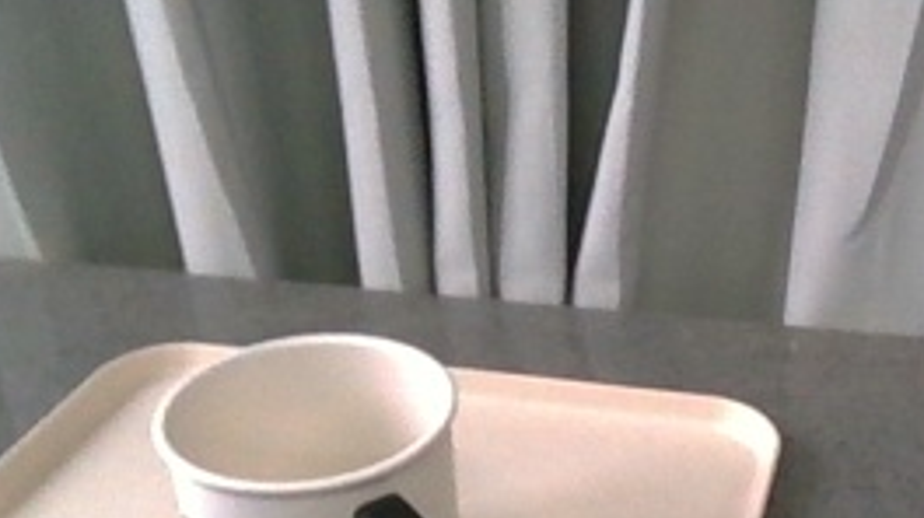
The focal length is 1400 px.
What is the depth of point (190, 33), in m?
0.65
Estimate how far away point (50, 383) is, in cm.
63.8
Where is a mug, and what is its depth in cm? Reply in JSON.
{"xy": [309, 446], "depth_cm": 48.4}
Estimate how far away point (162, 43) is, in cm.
65.5
